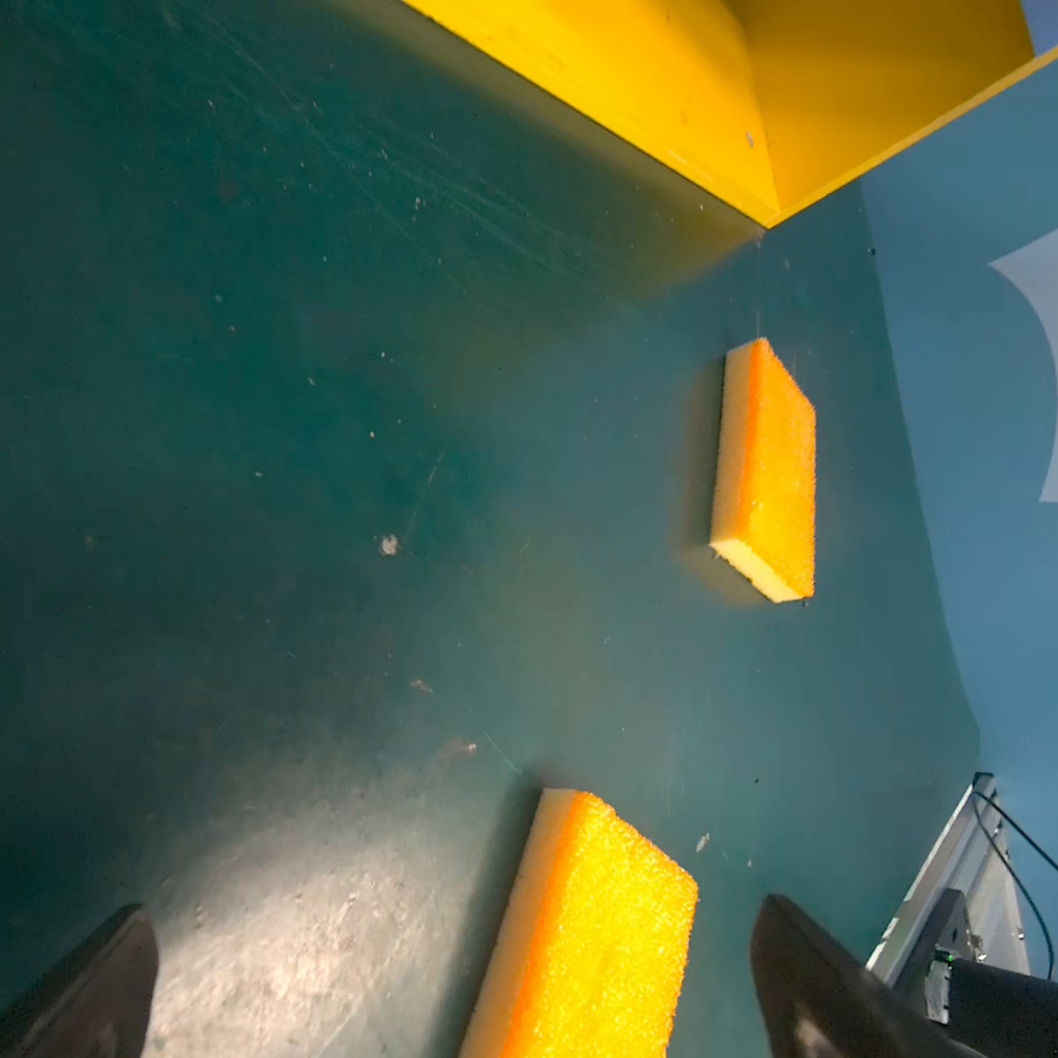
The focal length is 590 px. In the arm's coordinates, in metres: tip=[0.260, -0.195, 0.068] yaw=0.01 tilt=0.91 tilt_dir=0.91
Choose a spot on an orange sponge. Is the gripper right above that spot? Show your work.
Orange sponge: pixel (763, 487)
Spot straight below the gripper: (287, 847)
Gap right in the picture ≈ 0.228 m
Gap up in the picture ≈ 0.126 m
Picture right, in the arm's axes = (cos(yaw), sin(yaw)) = (cos(0.01), sin(0.01)) = (1.000, 0.010)
Picture up, in the arm's axes = (-sin(yaw), cos(yaw)) = (-0.010, 1.000)
Move = gap right × picture right + gap up × picture up = 0.228 × (1.000, 0.010) + 0.126 × (-0.010, 1.000) = (0.227, 0.128) m
New position = tip + move = (0.260, -0.195) + (0.227, 0.128) = (0.487, -0.067) m
Length of the move = √(0.227² + 0.128²) = 0.261 m
Lined up (within 0.02 m)? 0.261 ≥ 0.02, so no
